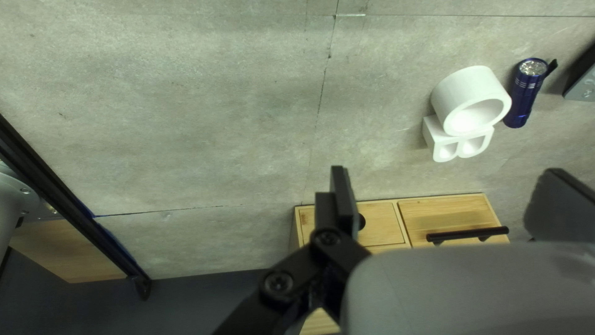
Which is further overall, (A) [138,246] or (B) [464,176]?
(A) [138,246]

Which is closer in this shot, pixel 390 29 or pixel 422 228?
pixel 390 29

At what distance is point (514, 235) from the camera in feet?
2.525

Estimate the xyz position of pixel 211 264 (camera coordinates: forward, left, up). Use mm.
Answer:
(695, 180, -203)

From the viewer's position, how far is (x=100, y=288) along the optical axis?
28.83 inches

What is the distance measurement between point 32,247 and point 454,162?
0.678 meters

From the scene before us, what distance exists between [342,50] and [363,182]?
0.243m

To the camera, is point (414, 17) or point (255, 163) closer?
point (414, 17)

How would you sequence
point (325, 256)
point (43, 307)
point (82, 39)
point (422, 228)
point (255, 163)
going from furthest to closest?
point (43, 307) → point (422, 228) → point (255, 163) → point (82, 39) → point (325, 256)

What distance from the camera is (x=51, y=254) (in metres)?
0.568

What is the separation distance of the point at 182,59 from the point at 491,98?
0.951 feet

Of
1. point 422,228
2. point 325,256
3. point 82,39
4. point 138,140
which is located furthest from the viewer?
point 422,228

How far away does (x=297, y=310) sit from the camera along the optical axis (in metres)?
0.101

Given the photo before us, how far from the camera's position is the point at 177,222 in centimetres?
52.5

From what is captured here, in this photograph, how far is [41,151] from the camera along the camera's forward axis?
1.176 ft

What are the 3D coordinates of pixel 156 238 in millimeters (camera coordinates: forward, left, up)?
(562, 239, -119)

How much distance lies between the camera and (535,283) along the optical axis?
0.071 meters

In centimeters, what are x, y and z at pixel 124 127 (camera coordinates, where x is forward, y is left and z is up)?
(34.5, 18.0, 4.2)

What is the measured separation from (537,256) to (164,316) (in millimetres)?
782

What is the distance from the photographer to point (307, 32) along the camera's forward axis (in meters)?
0.280

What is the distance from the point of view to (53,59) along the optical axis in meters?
0.272

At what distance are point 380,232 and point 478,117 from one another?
0.224 m

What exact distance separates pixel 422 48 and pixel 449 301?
293 millimetres
